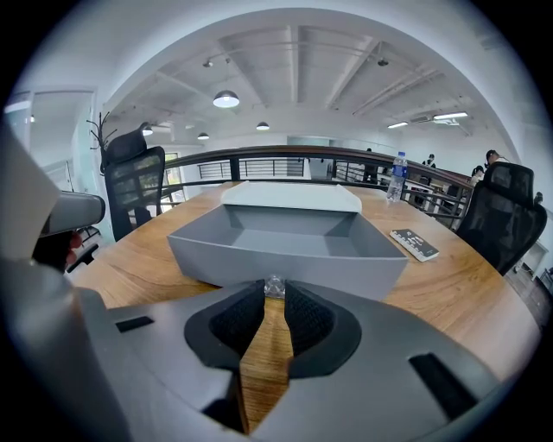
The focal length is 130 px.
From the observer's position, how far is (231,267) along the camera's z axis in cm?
12.1

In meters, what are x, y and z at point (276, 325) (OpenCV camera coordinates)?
(-0.002, 0.103, 0.105)

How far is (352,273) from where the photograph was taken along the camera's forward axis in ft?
0.355

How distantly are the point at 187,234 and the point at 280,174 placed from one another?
6.277 metres

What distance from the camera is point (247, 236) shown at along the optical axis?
0.710 ft

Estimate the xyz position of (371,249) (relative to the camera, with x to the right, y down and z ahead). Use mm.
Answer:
(120, 40, 144)

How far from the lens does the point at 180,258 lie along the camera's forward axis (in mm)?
129

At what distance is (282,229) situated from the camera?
0.230 m

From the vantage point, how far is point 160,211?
1.610 ft

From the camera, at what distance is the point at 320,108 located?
14.298 feet

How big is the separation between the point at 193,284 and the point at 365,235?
23.9 cm

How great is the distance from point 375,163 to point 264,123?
5.189 meters

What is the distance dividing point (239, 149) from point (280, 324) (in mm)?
958

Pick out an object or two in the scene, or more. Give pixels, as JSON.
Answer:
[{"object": "small clear pull knob", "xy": [274, 286]}]

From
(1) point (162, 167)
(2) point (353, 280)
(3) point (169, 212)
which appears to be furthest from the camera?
(1) point (162, 167)

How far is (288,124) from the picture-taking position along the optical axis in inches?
193.72

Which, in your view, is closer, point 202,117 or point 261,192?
point 261,192

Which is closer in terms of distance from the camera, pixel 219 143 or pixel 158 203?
pixel 158 203
